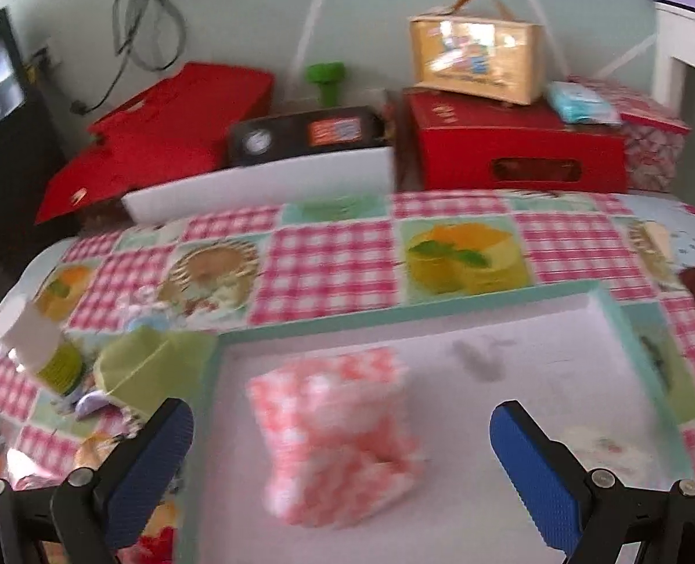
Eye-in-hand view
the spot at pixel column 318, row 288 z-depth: 0.30 m
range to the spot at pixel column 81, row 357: 0.26 m
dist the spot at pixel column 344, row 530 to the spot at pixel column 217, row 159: 0.44 m
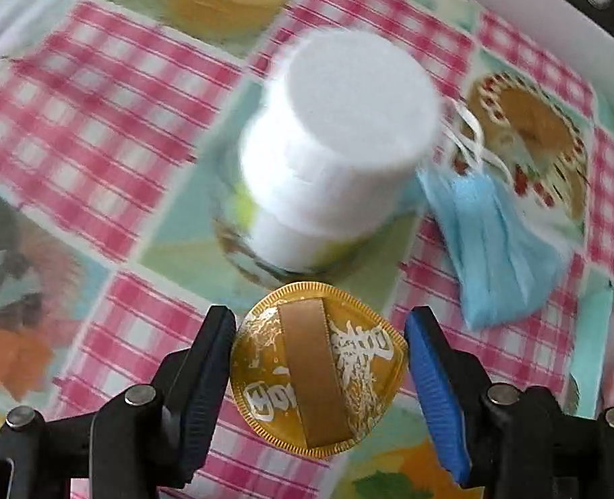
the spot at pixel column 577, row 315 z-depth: 0.22 m
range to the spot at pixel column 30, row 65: 0.18 m
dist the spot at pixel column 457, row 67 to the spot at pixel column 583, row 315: 0.18 m
